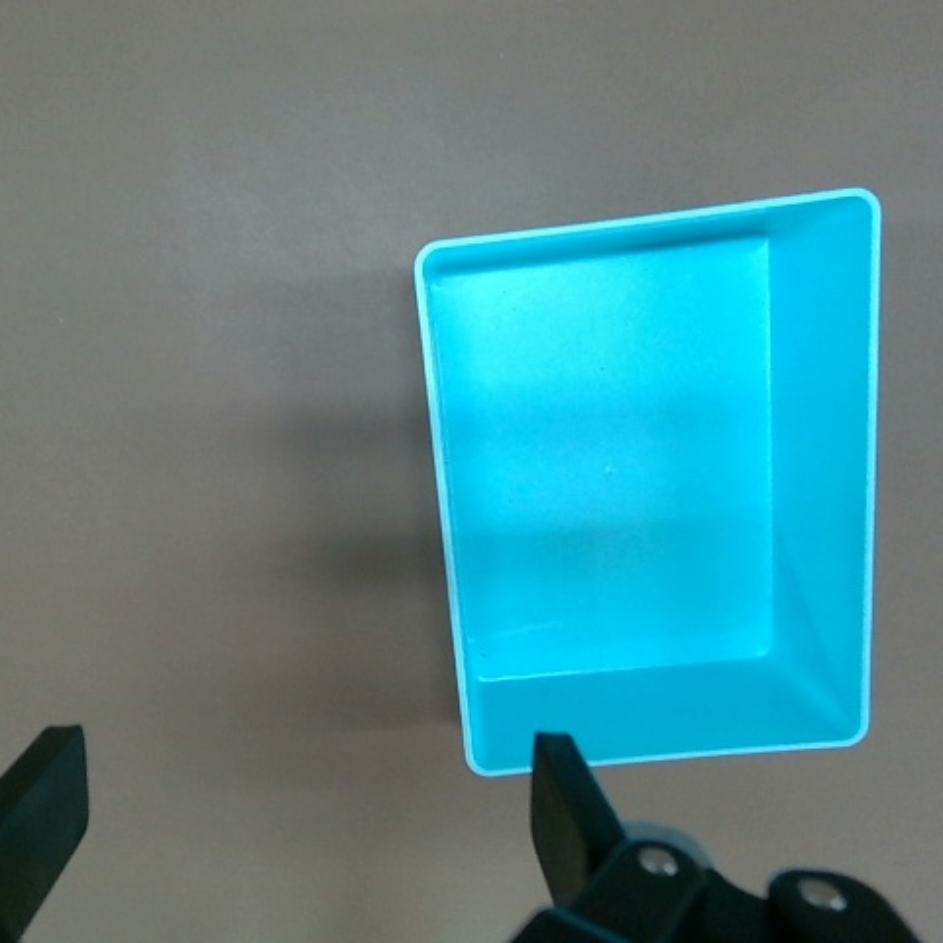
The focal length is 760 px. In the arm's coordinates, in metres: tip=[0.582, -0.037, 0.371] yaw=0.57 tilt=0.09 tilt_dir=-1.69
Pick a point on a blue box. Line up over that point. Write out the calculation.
Blue box: pixel (651, 384)
Going straight down, the gripper lands at: (377, 459)
Gap right in the image ≈ 0.183 m
Gap up in the image ≈ 0.050 m
Image right, in the arm's axes = (cos(yaw), sin(yaw)) = (cos(0.57), sin(0.57)) = (0.842, 0.540)
Image up, in the arm's axes = (-sin(yaw), cos(yaw)) = (-0.540, 0.842)
Move = gap right * image right + gap up * image up = 0.183 * (0.842, 0.540) + 0.050 * (-0.540, 0.842) = (0.127, 0.141) m
Target = tip + move = (0.582, -0.037) + (0.127, 0.141) = (0.709, 0.104) m
Distance to move = sqrt(0.127^2 + 0.141^2) = 0.190 m
Lined up before moving (within 0.02 m)? 0.190 >= 0.02, so no
